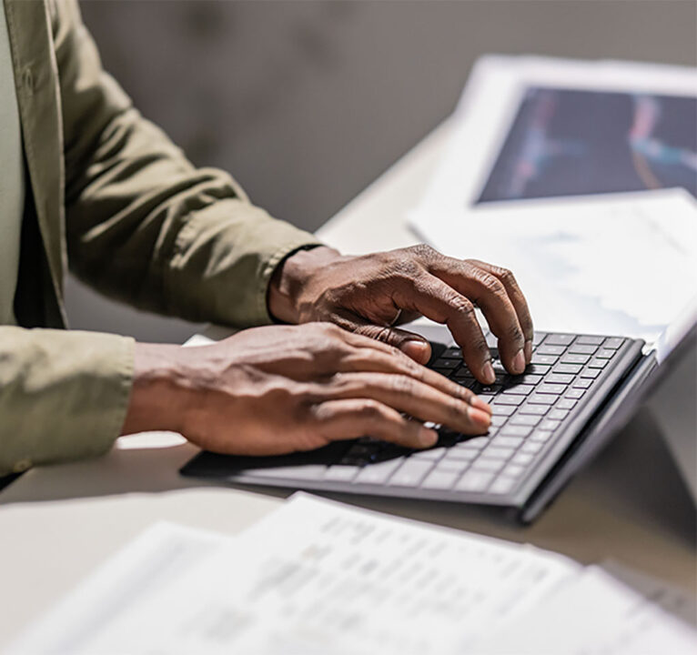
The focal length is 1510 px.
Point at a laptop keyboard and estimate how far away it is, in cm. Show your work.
Position in the image: (509, 431)
Edge pixels: (328, 480), (626, 341)
Span in the image = sqrt((626 - 328)^2 + (480 - 341)^2) = 329 px
Actual span ≈ 20.0 cm
Distance = focal length * actual span / span in the image = 1510 * 20.0 / 329 = 91.8 cm
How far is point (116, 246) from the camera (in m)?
1.281
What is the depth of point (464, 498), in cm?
85.9
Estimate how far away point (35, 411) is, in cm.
92.3
